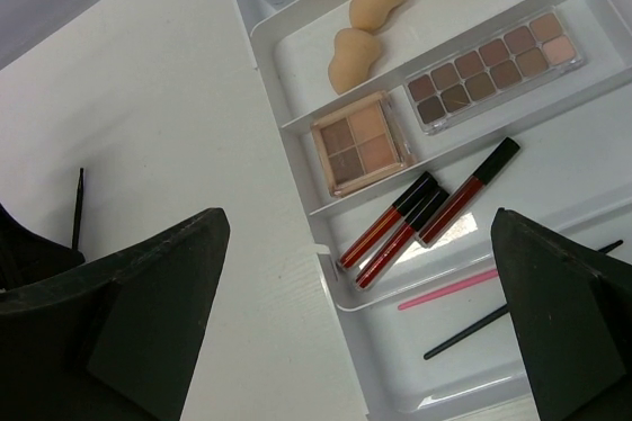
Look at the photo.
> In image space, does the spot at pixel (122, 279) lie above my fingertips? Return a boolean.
False.
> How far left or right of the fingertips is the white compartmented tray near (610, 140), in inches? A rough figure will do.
Just about 7 inches right.
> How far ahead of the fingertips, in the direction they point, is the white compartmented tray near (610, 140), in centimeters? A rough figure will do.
13 centimeters or so.
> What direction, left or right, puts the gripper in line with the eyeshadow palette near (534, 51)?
Right for the eyeshadow palette near (534, 51).
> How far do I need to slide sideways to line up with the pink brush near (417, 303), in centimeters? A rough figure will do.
Something like 5 centimeters right.
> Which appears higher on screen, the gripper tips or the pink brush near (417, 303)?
The gripper tips are higher in the photo.
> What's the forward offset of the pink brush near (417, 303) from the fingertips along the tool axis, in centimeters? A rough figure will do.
Roughly 5 centimeters ahead of the tips.
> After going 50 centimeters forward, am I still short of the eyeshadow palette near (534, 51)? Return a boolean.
False
